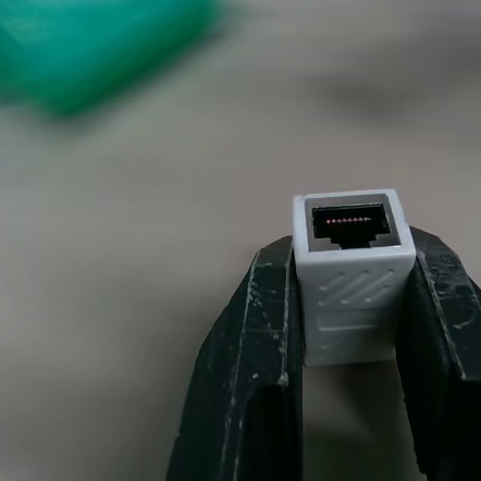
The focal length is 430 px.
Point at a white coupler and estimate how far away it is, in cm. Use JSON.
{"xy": [352, 275], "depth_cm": 7.3}
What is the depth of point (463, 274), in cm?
7.1
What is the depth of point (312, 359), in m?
0.089
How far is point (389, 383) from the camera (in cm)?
9.0
